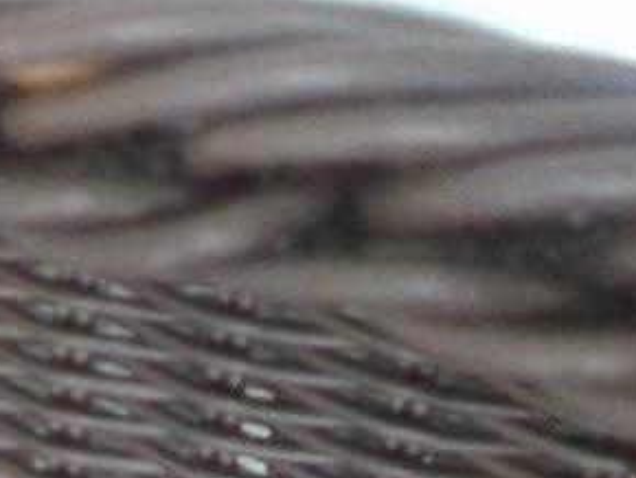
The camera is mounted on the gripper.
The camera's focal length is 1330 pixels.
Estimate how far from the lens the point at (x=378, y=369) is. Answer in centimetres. I'd estimate 18.4 cm.
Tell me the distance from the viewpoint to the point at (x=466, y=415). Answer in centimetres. Around 18.4 cm.
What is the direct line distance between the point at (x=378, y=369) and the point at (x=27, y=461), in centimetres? It's about 5.6 cm.
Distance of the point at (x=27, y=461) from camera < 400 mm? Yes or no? yes
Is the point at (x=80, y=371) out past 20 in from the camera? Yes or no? no
